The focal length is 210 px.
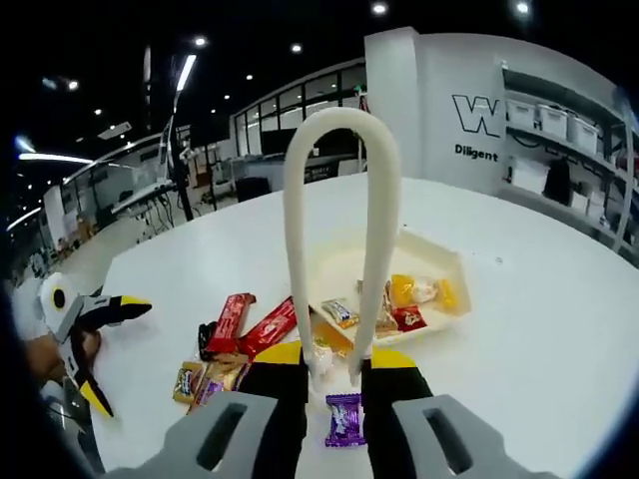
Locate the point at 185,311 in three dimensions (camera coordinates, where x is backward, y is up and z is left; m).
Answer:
(-0.221, -0.083, 0.194)

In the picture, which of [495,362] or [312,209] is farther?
[312,209]

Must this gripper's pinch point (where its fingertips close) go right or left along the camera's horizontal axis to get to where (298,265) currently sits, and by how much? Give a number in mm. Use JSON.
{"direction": "left", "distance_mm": 22}

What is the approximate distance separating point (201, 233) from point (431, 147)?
8.371 feet

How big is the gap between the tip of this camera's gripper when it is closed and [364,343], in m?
0.05

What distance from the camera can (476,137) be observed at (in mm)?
1687

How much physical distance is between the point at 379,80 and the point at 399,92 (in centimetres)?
31.8

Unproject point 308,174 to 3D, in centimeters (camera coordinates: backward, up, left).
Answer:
(-211.2, 79.4, 25.1)

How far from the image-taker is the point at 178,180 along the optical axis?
665 millimetres

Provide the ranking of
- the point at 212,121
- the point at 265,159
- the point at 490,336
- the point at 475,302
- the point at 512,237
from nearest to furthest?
the point at 490,336, the point at 475,302, the point at 512,237, the point at 212,121, the point at 265,159

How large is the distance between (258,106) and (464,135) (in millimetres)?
4791

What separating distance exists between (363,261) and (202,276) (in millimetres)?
256

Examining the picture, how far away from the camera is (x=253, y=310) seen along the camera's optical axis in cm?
22.9

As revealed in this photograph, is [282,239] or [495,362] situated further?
[282,239]

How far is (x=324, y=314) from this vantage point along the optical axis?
180 mm

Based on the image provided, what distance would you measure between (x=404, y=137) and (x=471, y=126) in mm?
833

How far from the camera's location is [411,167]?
2.19 metres

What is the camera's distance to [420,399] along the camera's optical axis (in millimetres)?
56

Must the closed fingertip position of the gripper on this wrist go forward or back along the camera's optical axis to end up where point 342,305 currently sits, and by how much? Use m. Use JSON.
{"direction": "forward", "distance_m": 0.085}

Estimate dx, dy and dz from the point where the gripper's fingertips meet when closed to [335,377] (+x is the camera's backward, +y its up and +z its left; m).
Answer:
(-0.028, -0.053, 0.008)

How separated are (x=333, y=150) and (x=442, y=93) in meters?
1.54

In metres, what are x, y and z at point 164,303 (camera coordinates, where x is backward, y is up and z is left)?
(-0.230, -0.080, 0.247)

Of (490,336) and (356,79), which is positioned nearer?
(490,336)

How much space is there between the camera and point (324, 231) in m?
0.41

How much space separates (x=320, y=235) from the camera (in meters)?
0.40

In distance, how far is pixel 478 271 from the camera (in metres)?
0.27

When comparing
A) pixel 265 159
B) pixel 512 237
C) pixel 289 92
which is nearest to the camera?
pixel 512 237
